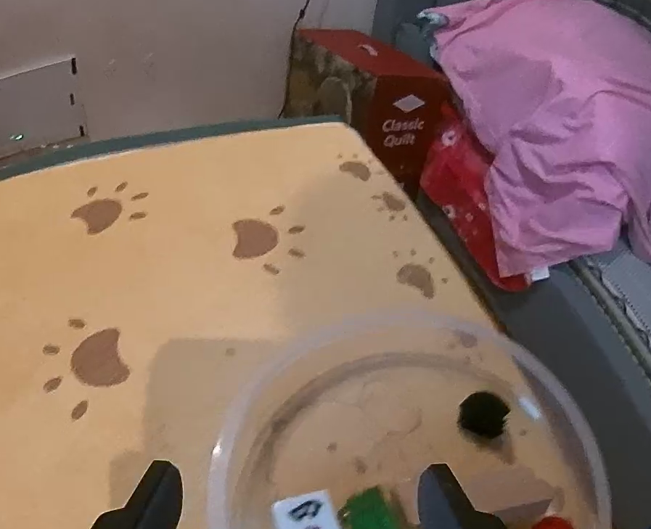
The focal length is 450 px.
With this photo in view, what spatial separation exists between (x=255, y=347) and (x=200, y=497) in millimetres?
99

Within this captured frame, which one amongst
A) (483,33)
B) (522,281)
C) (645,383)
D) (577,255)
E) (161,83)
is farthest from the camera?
(161,83)

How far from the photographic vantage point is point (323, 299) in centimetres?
30.6

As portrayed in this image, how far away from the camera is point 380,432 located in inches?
9.66

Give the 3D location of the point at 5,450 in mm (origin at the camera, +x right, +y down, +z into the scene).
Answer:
(-184, 98, 192)

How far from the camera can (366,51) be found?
133.5 cm

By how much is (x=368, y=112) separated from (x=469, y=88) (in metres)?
0.339

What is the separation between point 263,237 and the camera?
0.338 meters

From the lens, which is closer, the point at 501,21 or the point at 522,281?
the point at 522,281

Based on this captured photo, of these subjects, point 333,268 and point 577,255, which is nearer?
point 333,268

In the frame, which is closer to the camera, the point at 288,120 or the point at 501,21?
the point at 288,120

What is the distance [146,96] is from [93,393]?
1.521m

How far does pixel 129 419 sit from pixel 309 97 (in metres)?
1.421

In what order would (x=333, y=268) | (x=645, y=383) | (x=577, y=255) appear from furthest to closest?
(x=577, y=255)
(x=645, y=383)
(x=333, y=268)

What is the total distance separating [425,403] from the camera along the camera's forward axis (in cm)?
26.3

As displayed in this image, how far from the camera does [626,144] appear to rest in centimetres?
89.0

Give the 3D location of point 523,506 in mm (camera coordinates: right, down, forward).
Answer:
(109, 123, 197)

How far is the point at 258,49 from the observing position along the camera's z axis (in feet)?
4.962

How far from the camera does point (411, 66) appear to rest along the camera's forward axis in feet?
4.210

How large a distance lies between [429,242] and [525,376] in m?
0.145

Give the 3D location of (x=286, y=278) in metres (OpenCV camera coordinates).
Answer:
(-0.027, 0.010, 0.313)

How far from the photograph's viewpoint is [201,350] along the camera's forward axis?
26.2 centimetres

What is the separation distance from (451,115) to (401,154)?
0.220 metres
